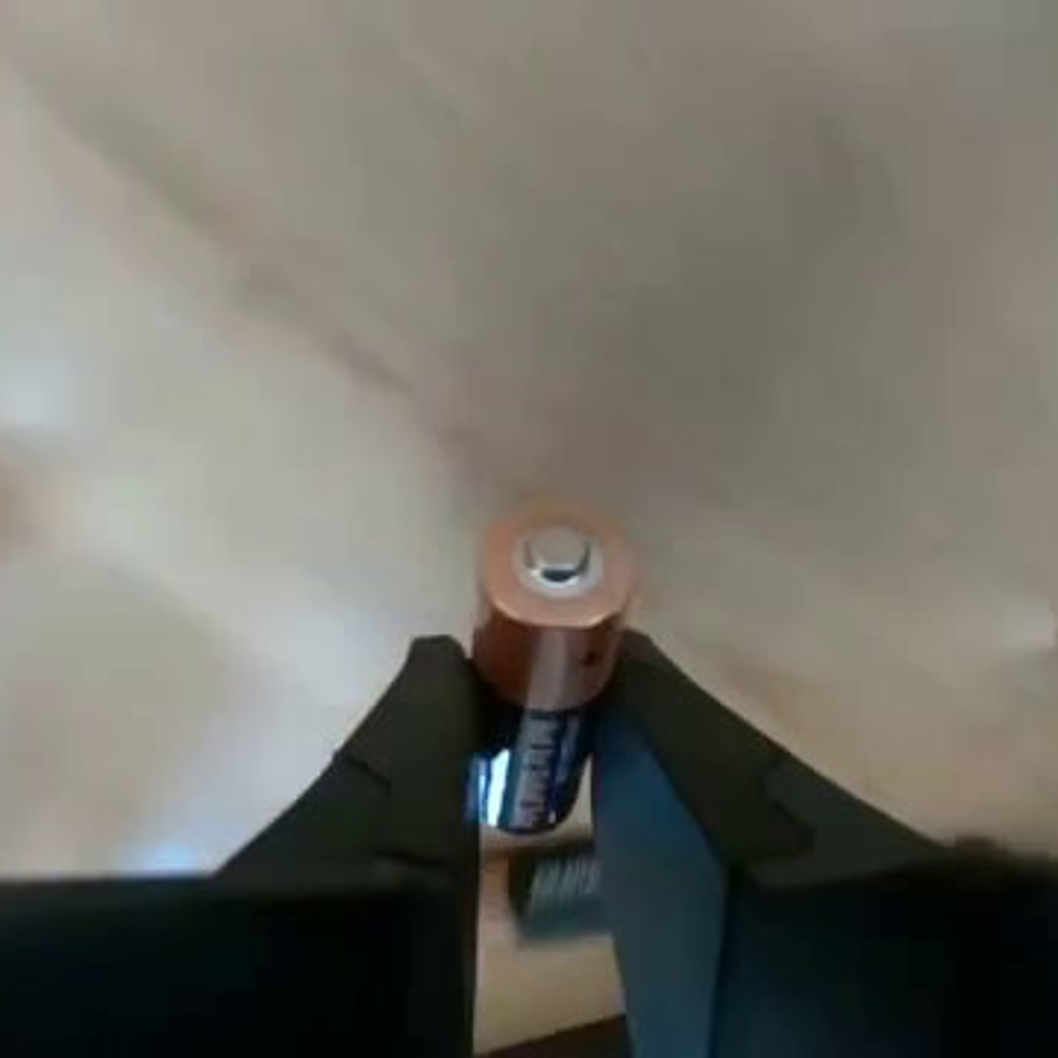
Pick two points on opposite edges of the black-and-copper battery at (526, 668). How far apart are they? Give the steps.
Physical size ≈ 1.3 cm
Edges: (473, 663), (611, 676)
Apparent size = sqrt((611 - 473)^2 + (676 - 663)^2) = 139 px
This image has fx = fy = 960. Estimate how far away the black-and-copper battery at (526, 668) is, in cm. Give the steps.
Depth = focal length * physical size / apparent size = 960 * 1.3 / 139 = 9.0 cm
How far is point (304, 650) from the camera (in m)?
0.130
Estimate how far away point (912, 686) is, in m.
0.125
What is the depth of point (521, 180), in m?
0.085
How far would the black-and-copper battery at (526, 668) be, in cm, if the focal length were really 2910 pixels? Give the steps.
Depth = focal length * physical size / apparent size = 2910 * 1.3 / 139 = 27.2 cm
